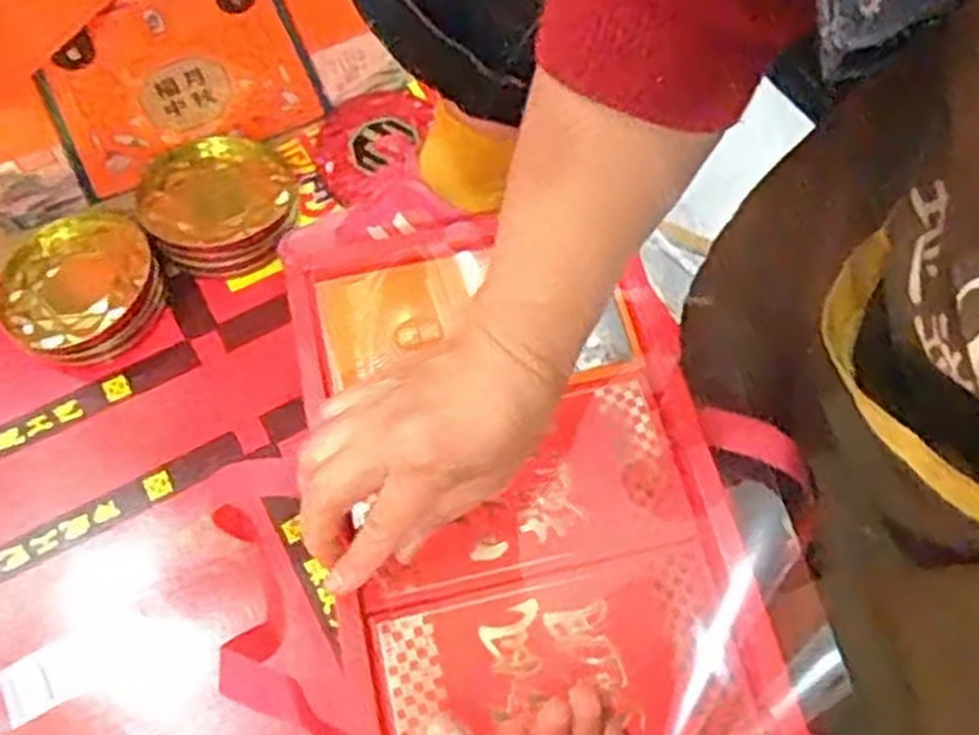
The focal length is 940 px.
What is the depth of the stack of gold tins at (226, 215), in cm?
76.7
